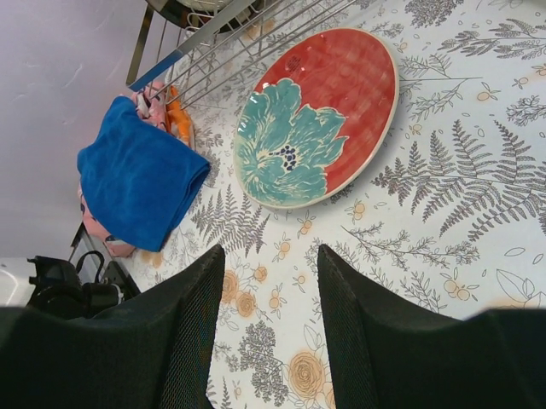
[request] At what distance from the camera does the counter at (469, 214) appear?
A) 25.9cm
B) 12.1cm
C) 55.1cm
[reply] A
[request] Tell me the distance from the viewpoint to point (223, 37).
A) 59.5cm
B) 38.9cm
[reply] A
[request] Please compare point (49, 246) and point (120, 146) and say which is nearer to the camera.
A) point (49, 246)
B) point (120, 146)
[reply] B
[request] Tell me if point (84, 346) is nearer to the camera than 6cm.
A) No
B) Yes
[reply] B
[request] distance from the counter at (469, 214) to point (136, 17)?
A) 34.0cm
B) 72.9cm
C) 156.2cm
[reply] B
